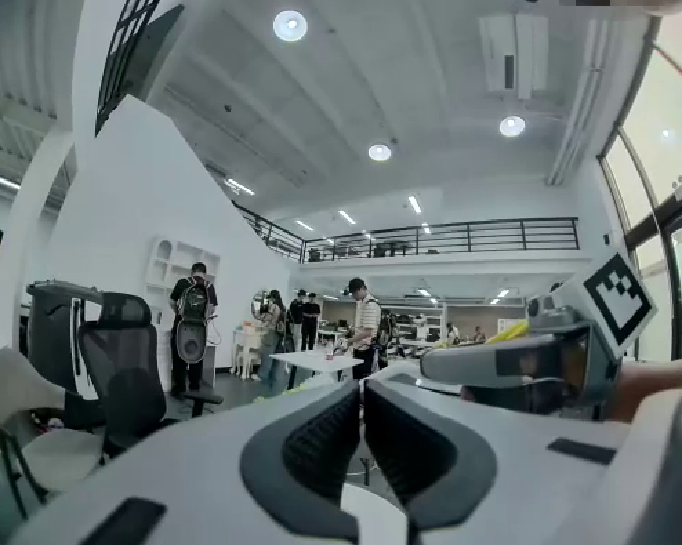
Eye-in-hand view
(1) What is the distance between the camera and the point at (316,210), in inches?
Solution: About 266.9 inches.
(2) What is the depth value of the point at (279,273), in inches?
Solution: About 163.9 inches.
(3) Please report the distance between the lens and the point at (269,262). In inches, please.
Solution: About 154.3 inches.
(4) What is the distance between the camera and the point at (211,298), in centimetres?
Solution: About 221.1 centimetres.
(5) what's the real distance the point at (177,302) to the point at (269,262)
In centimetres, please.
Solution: About 205.2 centimetres.
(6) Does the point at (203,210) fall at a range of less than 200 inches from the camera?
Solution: Yep.
